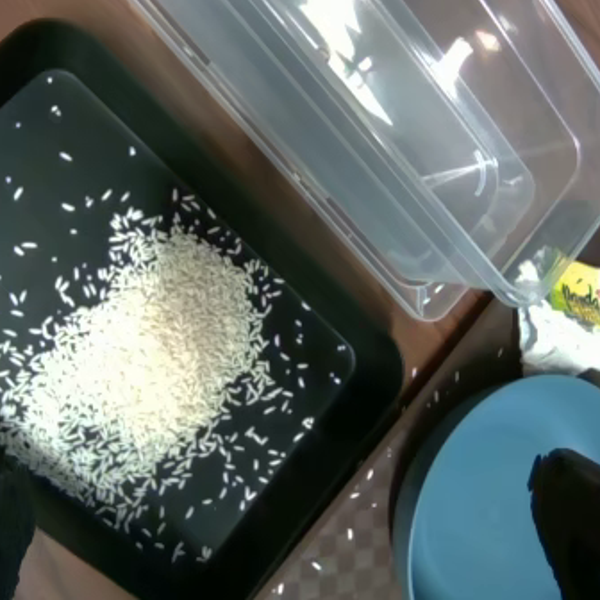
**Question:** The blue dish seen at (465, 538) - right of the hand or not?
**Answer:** yes

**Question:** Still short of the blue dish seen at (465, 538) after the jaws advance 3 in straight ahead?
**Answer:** yes

